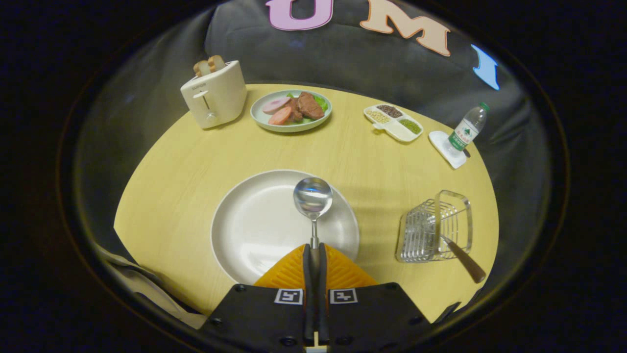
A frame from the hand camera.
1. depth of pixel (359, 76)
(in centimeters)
About 45.2 centimeters.
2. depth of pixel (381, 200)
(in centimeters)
About 27.1 centimeters.
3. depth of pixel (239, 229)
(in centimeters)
About 21.7 centimeters.
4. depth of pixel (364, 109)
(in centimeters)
About 43.2 centimeters.
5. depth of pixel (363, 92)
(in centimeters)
About 51.6 centimeters.
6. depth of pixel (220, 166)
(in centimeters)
About 29.1 centimeters.
